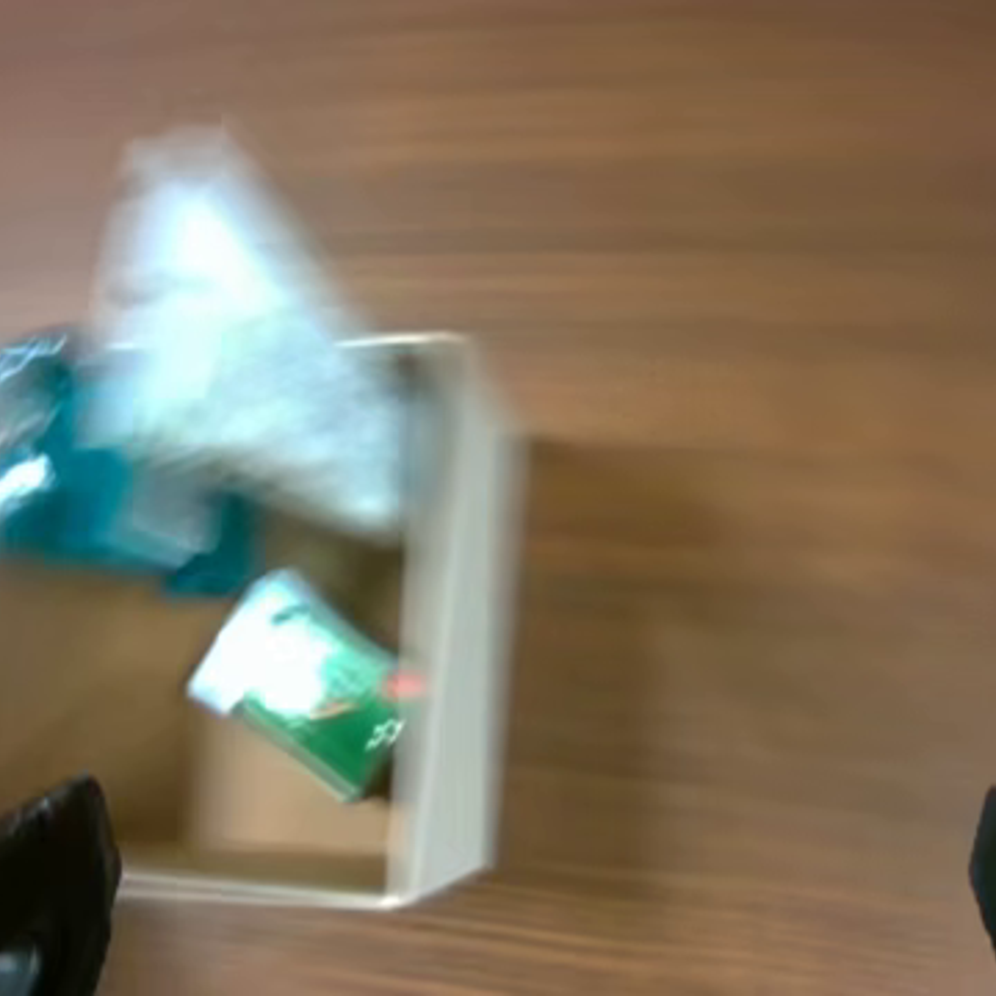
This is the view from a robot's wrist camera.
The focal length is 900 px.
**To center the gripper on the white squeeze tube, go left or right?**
Left for the white squeeze tube.

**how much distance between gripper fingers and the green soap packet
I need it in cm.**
About 29.5 centimeters.

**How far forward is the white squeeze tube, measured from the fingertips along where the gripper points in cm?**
Still 14.7 centimeters.

